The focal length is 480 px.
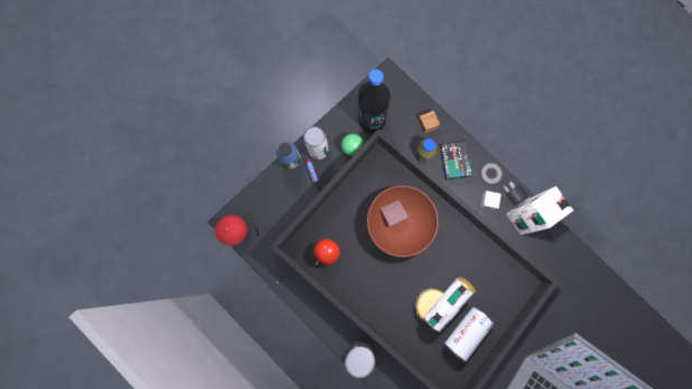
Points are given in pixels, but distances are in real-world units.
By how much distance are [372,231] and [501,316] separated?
0.404 m

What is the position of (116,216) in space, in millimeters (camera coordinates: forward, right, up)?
(2137, -938, -89)

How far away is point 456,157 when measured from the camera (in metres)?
1.274

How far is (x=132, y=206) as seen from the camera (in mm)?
2143

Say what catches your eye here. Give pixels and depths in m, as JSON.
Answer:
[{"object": "bottle", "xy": [426, 151], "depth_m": 1.212}, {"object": "box", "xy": [539, 212], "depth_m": 1.072}, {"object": "can", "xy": [469, 334], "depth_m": 1.160}]

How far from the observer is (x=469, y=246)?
1.258 m

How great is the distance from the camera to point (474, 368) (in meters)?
1.209

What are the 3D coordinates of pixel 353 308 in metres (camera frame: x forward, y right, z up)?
(1.242, 0.022, -0.288)

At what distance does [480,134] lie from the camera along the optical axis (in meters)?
2.155

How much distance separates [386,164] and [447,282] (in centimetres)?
35.0

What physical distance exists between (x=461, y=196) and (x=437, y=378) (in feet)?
1.532

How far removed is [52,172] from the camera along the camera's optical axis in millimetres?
2176

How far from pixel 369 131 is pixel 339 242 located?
1.008 feet

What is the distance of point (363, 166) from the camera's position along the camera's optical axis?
4.270ft

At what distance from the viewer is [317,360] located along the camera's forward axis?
201.8cm
